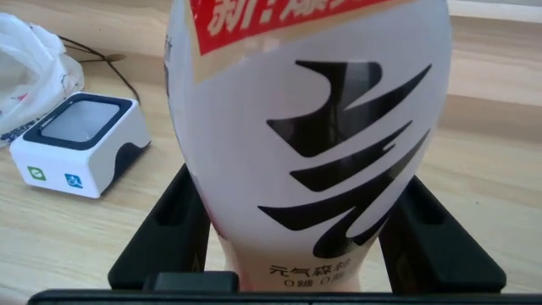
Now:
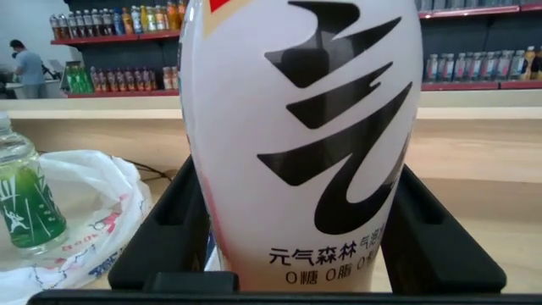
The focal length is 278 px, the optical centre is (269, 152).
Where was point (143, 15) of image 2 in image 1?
out of view
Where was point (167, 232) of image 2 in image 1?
on the gripper
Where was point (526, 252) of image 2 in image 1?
[437, 149]
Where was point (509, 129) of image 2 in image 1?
[466, 30]
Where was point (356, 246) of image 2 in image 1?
on the gripper
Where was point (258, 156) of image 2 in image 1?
moved
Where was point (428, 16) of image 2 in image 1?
out of view
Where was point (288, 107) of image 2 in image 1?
moved
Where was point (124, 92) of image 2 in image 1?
out of view
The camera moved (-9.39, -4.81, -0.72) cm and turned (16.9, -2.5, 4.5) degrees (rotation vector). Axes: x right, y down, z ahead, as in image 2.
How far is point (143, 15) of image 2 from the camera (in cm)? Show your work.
In image 1: out of view, so can't triangulate
Estimated depth ≈ 193.1 cm
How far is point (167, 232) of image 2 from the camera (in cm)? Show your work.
In image 1: it moves with the camera, so can't triangulate
Estimated depth ≈ 7.6 cm
